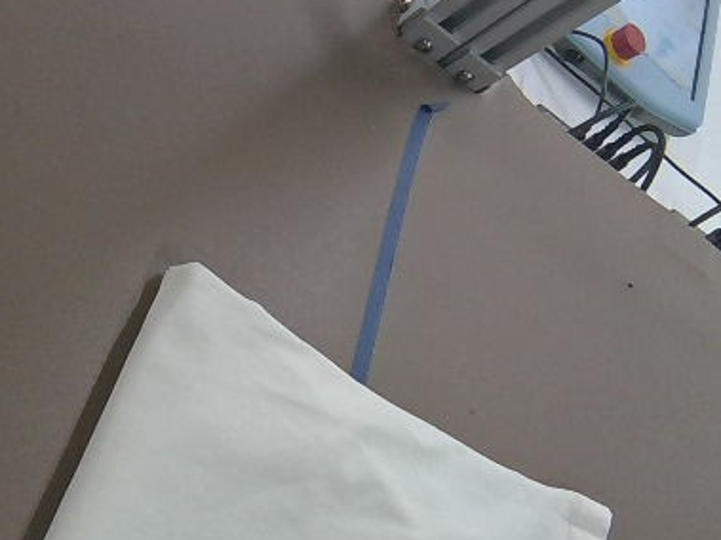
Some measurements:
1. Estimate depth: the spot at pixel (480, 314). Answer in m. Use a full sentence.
The estimated depth of the spot at pixel (480, 314) from the camera is 0.492 meters.
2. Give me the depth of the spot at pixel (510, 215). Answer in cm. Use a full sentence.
The distance between the lens and the spot at pixel (510, 215) is 53.2 centimeters.
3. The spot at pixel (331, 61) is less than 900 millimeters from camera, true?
Yes
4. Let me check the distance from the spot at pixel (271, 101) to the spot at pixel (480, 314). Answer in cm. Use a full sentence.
The distance of the spot at pixel (271, 101) from the spot at pixel (480, 314) is about 16.2 centimeters.
